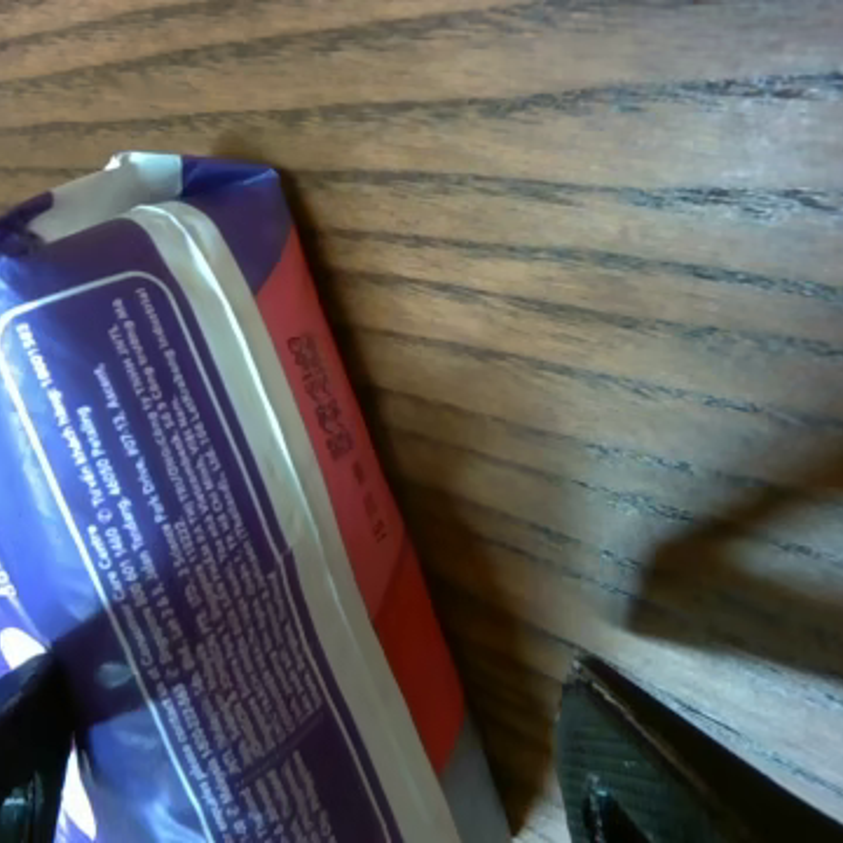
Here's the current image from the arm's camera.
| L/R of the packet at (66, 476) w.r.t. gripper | left |
